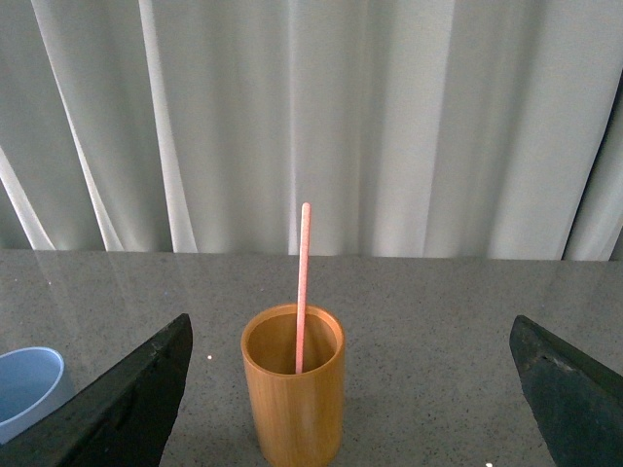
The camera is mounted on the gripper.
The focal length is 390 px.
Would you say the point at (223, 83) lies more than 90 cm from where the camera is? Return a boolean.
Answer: False
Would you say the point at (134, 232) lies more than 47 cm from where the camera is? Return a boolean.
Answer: True
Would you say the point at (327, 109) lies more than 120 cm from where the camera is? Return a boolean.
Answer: False
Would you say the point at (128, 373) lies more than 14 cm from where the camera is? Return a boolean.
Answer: False
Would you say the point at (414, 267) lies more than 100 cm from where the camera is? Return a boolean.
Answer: False
